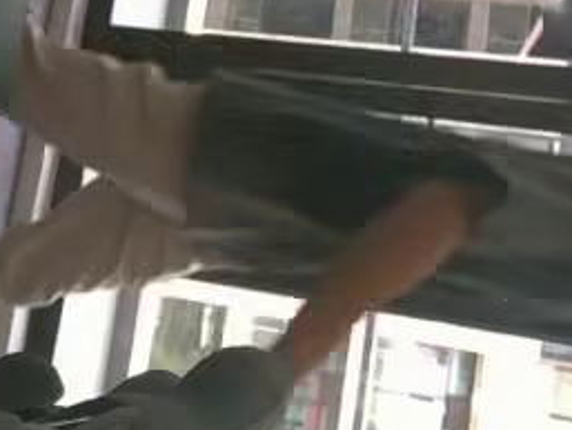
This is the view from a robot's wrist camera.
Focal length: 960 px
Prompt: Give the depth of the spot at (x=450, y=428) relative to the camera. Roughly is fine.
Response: around 2.28m

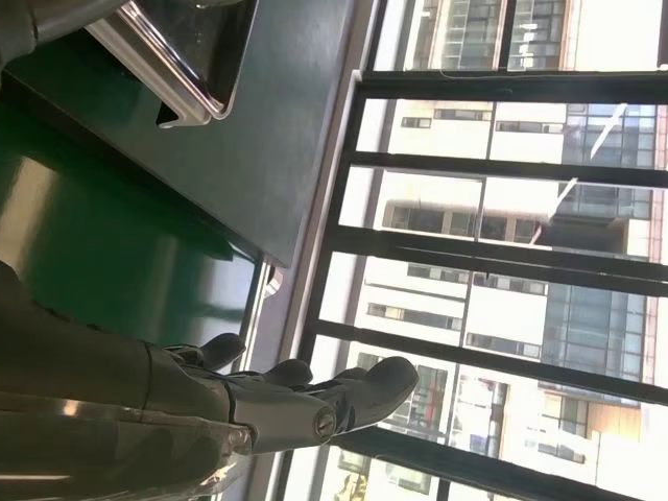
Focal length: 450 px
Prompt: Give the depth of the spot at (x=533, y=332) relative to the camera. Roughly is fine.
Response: around 2.17m

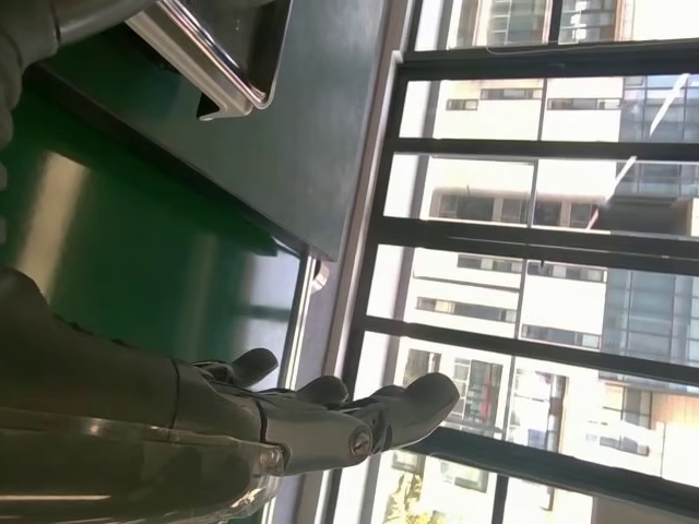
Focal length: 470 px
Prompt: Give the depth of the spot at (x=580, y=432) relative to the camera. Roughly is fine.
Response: around 2.02m

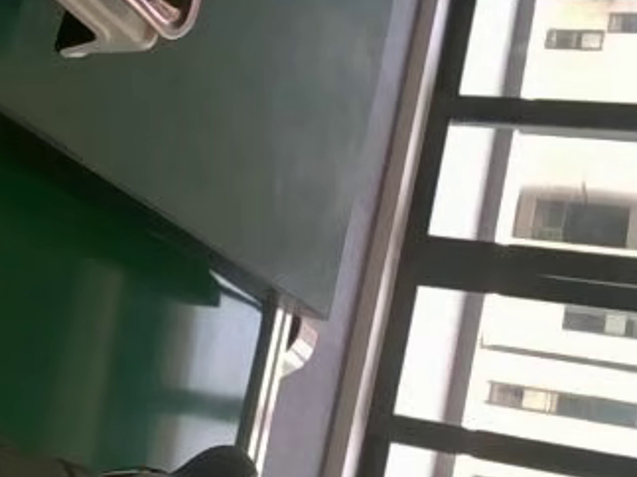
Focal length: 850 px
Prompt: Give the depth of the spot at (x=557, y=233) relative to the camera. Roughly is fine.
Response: around 2.46m

